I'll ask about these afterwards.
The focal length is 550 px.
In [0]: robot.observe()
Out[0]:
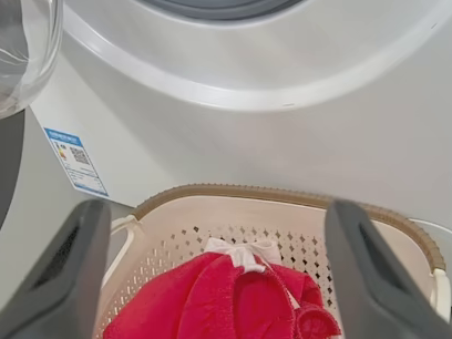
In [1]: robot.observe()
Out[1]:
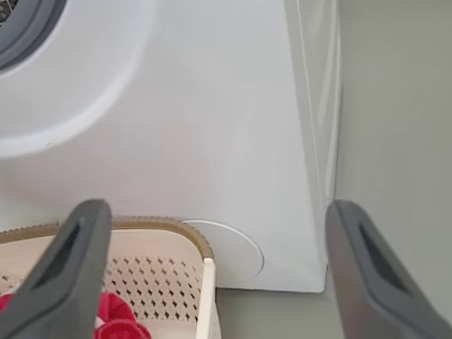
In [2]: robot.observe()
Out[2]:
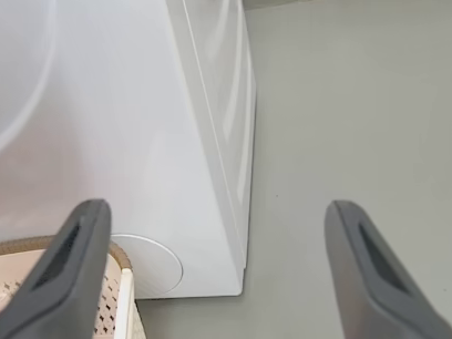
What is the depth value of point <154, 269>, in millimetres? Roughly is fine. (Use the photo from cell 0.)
526 millimeters
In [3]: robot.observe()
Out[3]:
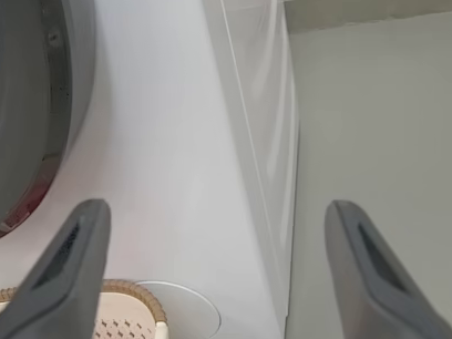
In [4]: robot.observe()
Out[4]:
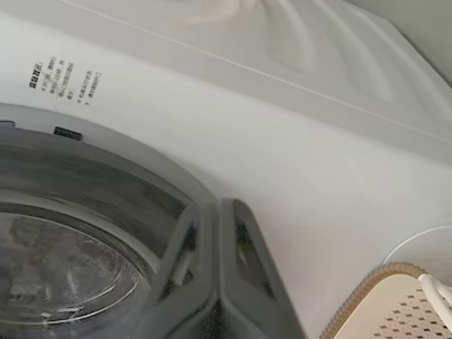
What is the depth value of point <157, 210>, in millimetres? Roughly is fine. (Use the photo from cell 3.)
439 millimeters
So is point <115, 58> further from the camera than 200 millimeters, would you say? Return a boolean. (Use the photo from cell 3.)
True
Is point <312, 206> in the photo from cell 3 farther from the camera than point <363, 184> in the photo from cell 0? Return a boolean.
True
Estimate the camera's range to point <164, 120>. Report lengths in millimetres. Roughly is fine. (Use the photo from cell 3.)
376 millimeters
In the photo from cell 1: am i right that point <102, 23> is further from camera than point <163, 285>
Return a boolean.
False
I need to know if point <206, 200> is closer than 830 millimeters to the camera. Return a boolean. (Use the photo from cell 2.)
True
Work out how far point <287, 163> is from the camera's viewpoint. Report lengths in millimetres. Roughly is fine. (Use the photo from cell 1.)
427 millimeters
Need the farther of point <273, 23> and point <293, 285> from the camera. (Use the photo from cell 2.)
Point <273, 23>
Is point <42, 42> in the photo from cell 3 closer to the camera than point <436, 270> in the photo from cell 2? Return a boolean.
True
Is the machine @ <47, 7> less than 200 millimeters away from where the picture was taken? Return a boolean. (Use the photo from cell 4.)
False
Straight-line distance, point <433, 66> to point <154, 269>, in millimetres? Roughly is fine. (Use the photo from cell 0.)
312 millimeters
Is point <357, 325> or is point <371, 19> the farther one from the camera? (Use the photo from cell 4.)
Point <371, 19>
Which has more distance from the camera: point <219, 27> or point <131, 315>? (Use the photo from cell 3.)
Point <131, 315>
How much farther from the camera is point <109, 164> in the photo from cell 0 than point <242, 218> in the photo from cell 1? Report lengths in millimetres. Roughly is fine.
177 millimeters
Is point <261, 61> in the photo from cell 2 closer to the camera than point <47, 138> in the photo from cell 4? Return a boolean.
False
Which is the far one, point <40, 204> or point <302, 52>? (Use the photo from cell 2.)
Point <302, 52>
